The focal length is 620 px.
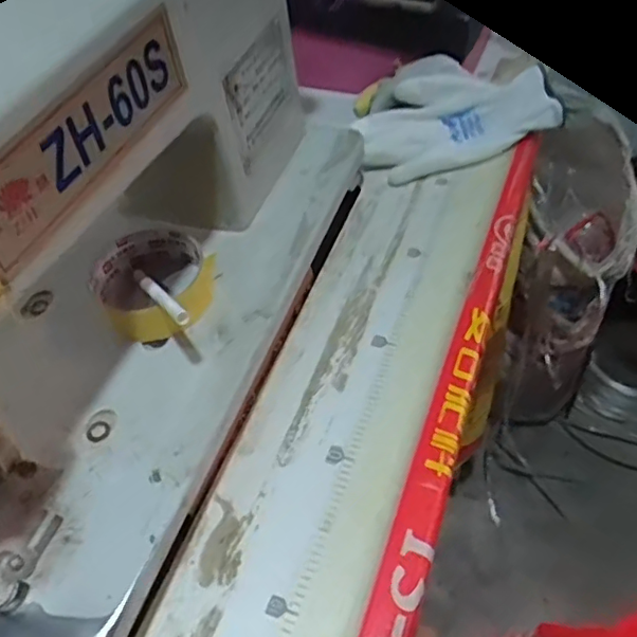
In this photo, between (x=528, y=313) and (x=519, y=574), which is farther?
(x=519, y=574)

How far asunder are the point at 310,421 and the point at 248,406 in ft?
0.153

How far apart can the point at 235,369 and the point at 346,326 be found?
0.119m

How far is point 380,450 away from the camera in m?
0.413

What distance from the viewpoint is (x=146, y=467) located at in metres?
0.361

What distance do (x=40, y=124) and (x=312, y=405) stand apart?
0.833 ft

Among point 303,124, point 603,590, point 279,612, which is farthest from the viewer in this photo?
point 603,590

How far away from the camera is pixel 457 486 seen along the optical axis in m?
1.181

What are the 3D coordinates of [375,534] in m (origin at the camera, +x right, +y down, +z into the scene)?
(0.034, 0.130, 0.373)

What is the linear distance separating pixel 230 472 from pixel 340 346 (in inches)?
4.97

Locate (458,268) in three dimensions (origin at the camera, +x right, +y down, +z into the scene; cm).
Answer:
(11.6, -4.2, 51.4)

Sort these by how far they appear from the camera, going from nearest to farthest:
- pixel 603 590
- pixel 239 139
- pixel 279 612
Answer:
pixel 279 612, pixel 239 139, pixel 603 590

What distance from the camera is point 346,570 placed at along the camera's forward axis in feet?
1.186

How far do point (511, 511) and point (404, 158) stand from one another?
2.715 feet

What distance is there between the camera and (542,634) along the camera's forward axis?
0.728 ft

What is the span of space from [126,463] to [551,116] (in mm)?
494

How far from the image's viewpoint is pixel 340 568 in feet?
1.190

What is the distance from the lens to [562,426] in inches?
50.73

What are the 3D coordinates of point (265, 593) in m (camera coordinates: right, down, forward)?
(-0.031, 0.160, 0.362)

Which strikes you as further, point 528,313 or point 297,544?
point 528,313

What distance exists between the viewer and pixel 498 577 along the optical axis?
3.656 ft

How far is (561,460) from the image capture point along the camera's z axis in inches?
49.07

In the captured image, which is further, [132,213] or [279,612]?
[132,213]
